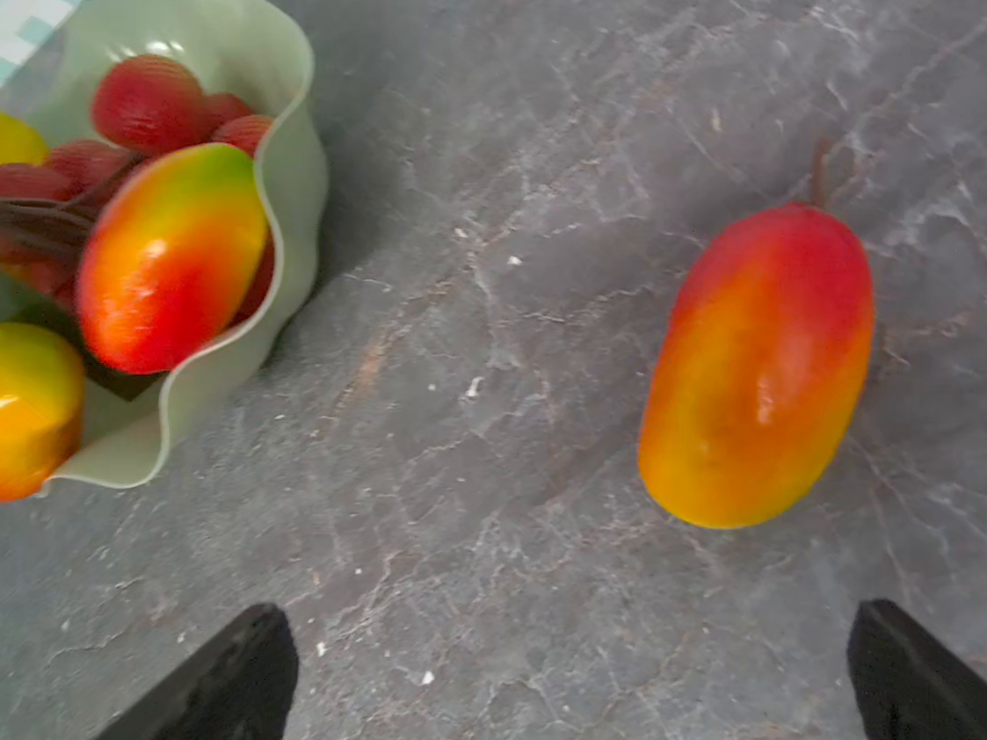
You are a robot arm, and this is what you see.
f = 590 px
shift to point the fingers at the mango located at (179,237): Left: 0.135 m, up: 0.021 m
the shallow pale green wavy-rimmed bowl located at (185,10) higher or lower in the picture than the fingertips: Higher
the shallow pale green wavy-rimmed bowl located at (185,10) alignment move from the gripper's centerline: Left: 0.190 m, up: 0.084 m
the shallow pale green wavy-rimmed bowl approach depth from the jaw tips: 0.252 m
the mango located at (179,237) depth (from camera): 0.199 m
